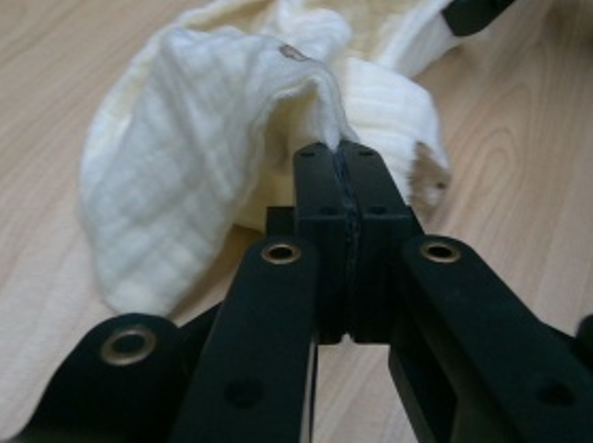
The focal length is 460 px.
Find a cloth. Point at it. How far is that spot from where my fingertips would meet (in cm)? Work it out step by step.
Where the fingertips would meet: at (342, 213), depth ≈ 11.2 cm
Cloth: at (274, 73), depth ≈ 13.6 cm
Forward = object depth - fingertip depth = 13.6 - 11.2 = 2.4 cm
Right of the fingertips ≈ -1.8 cm
Down from the fingertips ≈ -4.0 cm
Straight-line distance = √(forward² + right² + down²) = √(2.4² + (-1.8)² + (-4.0)²) = 5.0 cm
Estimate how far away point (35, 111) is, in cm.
19.9
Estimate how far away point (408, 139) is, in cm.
17.7
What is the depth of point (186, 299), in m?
0.167
